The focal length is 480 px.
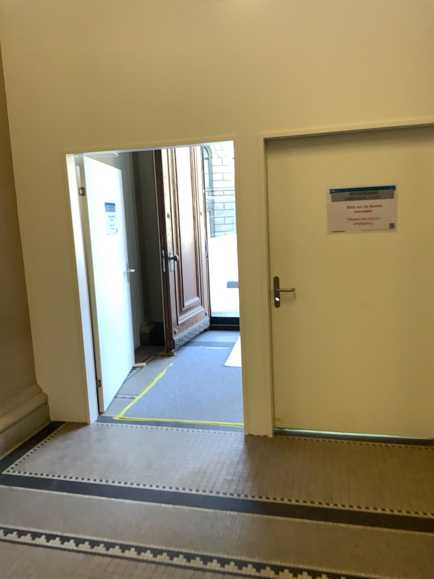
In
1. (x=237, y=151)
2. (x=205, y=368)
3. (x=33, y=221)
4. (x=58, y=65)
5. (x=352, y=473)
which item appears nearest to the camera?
(x=352, y=473)

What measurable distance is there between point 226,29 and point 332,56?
686mm

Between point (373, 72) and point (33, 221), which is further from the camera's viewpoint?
point (33, 221)

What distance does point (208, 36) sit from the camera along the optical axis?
9.97 ft

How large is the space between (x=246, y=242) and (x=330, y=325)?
795 mm

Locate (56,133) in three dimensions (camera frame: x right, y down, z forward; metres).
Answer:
(-1.13, -1.06, 3.39)

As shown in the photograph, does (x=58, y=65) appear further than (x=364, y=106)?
Yes

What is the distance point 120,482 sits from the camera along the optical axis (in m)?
2.83

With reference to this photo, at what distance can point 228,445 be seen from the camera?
322 centimetres

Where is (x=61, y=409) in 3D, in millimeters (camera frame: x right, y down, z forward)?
(-1204, 980, 3734)

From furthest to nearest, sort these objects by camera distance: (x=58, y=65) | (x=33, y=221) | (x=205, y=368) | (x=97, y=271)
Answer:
(x=205, y=368) > (x=97, y=271) > (x=33, y=221) > (x=58, y=65)

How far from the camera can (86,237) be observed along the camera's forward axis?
144 inches

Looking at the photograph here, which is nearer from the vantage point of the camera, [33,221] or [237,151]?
[237,151]

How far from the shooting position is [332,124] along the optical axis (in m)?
2.92

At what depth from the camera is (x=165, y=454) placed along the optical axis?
3131 millimetres

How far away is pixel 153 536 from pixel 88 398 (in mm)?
1539

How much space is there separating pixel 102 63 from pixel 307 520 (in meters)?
3.05

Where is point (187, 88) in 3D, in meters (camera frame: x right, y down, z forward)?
(-0.18, -1.26, 3.12)

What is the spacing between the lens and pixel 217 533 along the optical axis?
7.66 ft

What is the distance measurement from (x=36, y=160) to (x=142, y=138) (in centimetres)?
83

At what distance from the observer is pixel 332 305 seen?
3201 millimetres

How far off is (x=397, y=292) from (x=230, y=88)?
1678 mm

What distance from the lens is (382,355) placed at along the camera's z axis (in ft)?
10.4
